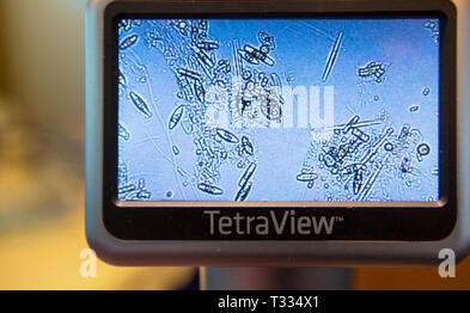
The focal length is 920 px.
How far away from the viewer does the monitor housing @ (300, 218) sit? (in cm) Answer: I'd estimate 27.5 cm.
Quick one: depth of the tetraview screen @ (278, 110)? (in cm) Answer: Close to 27.3 cm.
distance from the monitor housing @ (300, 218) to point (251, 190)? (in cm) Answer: About 1.7 cm apart.
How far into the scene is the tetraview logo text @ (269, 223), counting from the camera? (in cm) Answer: About 27.4 cm.
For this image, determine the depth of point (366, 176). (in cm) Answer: Approximately 27.4 cm.
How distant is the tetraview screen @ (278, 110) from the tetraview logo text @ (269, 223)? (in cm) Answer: I'd say 3.4 cm.
